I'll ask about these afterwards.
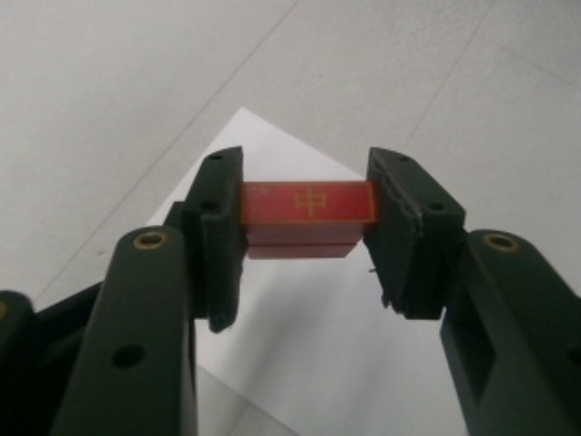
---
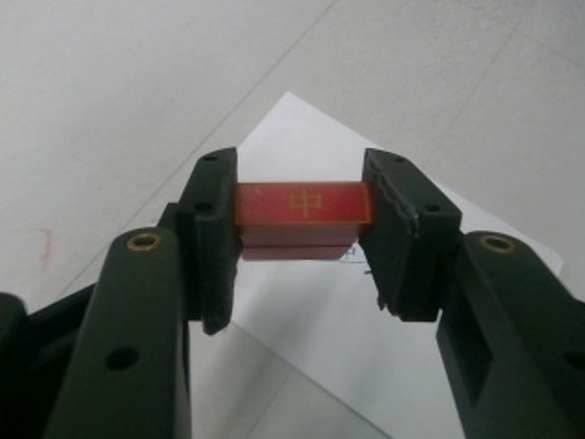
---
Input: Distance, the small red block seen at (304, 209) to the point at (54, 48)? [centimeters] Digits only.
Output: 18.1
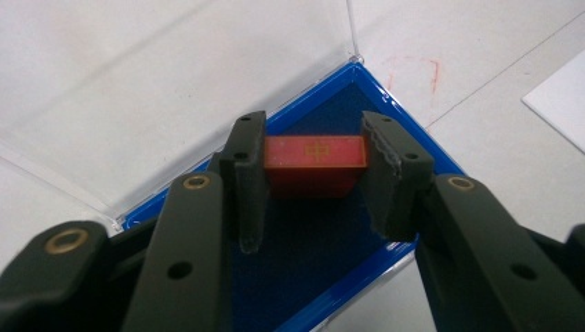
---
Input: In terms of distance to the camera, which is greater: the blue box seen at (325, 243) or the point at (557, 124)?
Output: point at (557, 124)
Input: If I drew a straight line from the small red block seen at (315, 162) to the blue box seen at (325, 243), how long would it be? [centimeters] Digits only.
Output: 4.0
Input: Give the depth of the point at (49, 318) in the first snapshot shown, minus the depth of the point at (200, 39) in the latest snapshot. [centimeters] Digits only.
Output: -10.7
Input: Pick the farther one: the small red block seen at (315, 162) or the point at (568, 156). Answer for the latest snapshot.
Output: point at (568, 156)
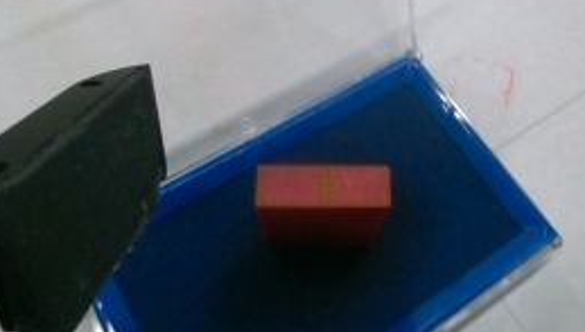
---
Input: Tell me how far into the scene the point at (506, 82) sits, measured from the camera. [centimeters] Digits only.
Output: 19.0
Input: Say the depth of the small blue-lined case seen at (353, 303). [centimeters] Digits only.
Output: 14.8
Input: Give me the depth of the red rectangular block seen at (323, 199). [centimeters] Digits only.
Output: 12.3
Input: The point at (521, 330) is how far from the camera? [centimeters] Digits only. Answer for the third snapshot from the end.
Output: 5.9
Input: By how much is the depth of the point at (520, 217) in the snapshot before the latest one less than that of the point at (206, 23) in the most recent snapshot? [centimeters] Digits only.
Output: 7.5
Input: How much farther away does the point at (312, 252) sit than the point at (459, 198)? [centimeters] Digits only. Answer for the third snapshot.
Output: 5.0
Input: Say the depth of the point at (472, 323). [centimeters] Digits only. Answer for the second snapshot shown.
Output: 7.5
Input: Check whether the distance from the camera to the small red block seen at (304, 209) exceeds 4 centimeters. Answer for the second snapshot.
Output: yes
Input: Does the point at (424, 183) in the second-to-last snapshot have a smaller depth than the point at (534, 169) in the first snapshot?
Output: yes
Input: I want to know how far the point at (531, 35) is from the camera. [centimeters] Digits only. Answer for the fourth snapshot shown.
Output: 19.8
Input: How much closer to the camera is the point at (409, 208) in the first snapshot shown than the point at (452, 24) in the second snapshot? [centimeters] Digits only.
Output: 14.2
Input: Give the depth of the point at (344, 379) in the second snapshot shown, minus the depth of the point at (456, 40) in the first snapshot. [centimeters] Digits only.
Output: -6.4
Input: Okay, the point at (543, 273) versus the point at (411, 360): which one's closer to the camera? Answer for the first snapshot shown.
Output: point at (543, 273)
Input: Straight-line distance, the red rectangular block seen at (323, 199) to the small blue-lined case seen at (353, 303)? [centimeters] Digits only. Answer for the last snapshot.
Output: 4.2
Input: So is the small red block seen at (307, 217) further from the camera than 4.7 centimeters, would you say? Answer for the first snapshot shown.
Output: yes
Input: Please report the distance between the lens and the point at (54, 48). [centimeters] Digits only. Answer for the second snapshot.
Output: 19.7
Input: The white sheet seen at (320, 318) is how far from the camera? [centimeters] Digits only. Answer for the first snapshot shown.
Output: 15.8
